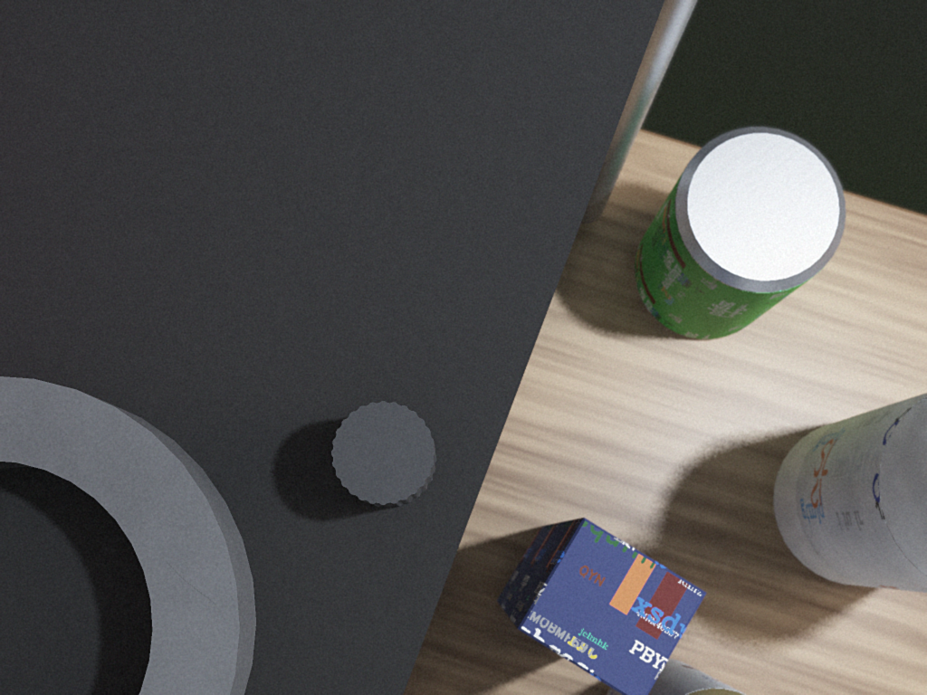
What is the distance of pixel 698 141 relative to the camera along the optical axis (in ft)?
4.61

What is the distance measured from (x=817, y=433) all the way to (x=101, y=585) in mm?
361

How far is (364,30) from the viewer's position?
330mm

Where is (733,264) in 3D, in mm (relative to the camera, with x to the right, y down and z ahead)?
(103, -32, 487)

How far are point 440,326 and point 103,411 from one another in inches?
3.27

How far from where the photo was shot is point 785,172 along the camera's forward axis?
1.618 feet

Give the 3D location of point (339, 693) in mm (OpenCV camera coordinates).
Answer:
(-30, 82, 305)

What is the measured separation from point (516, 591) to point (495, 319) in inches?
7.97

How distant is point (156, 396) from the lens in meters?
0.32

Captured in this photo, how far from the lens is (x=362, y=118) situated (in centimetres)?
32.6

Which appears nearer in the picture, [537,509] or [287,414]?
[287,414]

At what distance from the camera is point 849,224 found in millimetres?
616

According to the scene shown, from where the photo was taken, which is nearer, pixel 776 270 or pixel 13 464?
pixel 13 464

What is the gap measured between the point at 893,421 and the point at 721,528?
0.494 feet

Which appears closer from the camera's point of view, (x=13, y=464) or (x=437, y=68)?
(x=13, y=464)

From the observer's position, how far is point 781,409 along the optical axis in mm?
602

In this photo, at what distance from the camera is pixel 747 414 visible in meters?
0.60
